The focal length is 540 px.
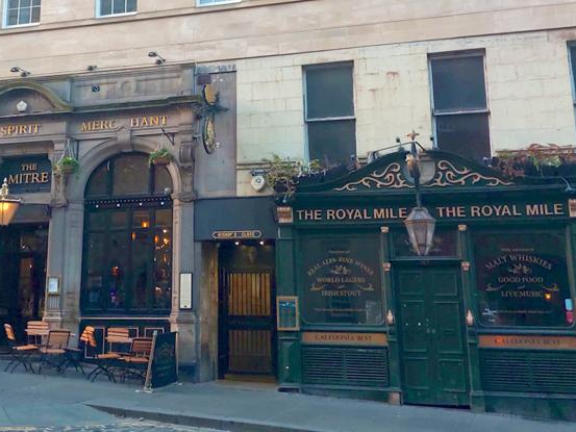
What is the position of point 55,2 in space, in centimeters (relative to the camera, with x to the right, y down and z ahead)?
(-594, -546, 1373)

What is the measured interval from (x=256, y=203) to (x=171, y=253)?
2335mm

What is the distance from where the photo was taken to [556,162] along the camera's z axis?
9986 millimetres

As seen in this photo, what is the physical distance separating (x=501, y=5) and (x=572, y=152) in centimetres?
349

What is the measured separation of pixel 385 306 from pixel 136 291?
5.58 meters

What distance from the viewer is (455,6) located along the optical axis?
11.7m

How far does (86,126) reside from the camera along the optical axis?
1267 cm

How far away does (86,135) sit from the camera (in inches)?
497

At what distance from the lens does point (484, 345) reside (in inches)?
393

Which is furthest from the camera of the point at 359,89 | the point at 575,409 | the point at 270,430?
the point at 359,89

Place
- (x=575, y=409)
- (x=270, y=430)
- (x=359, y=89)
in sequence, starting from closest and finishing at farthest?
(x=270, y=430), (x=575, y=409), (x=359, y=89)

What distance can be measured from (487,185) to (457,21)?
386 cm

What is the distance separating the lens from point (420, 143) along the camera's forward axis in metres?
11.3

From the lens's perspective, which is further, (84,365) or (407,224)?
(84,365)

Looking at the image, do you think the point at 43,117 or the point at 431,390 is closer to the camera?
the point at 431,390

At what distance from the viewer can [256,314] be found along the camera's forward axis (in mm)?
12331

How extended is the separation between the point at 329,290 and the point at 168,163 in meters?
4.60

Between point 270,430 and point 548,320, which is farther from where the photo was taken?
point 548,320

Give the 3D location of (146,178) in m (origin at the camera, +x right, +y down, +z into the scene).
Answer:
(-3.31, -0.88, 12.60)

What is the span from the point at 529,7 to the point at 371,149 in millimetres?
4381

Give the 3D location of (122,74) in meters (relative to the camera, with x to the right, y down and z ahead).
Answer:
(-3.89, -3.33, 12.66)

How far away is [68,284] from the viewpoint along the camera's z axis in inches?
480

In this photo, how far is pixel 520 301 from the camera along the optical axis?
1014cm
